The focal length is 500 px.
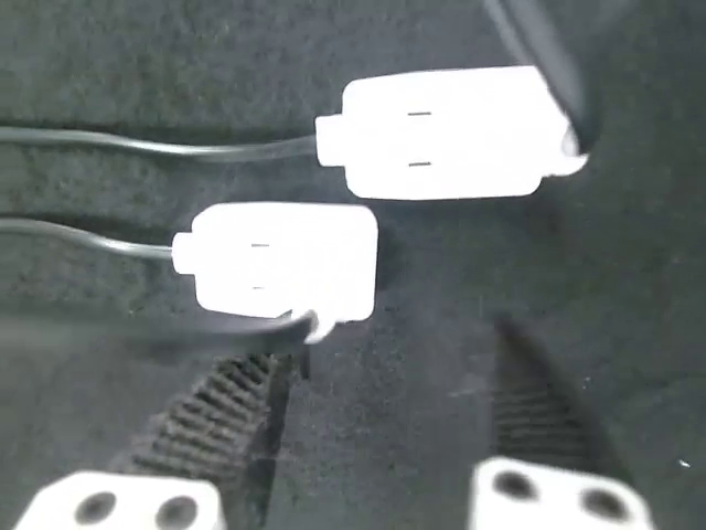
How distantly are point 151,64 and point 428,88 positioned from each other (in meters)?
0.073

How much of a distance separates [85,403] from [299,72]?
128 millimetres

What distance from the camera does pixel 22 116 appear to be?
0.454 feet

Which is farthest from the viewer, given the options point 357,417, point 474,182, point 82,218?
point 357,417

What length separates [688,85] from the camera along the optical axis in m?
0.131

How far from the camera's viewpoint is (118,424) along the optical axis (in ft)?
0.553

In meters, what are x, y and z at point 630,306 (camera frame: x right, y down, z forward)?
(0.086, 0.015, 0.152)

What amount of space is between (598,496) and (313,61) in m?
0.113

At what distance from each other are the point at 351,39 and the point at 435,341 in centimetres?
9.2

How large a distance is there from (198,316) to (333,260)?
1.97 inches

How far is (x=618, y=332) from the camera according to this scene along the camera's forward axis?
0.508 feet

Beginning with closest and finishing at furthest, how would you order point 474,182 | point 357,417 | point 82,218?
point 474,182
point 82,218
point 357,417

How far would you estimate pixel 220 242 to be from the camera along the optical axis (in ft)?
0.437

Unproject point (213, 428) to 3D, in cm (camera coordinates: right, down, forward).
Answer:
(-2.4, 3.1, 9.0)

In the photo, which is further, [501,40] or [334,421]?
[334,421]

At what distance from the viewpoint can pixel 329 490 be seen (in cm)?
17.9

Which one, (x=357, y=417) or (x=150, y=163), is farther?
(x=357, y=417)

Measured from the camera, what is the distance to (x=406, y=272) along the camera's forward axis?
0.494ft

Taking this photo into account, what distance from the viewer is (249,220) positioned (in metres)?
0.132

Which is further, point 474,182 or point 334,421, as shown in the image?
point 334,421

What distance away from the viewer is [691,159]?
0.450 ft

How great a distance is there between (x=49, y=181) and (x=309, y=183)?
2.94 inches

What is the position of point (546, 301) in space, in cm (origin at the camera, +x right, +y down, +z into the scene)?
(6.1, 1.3, 15.2)
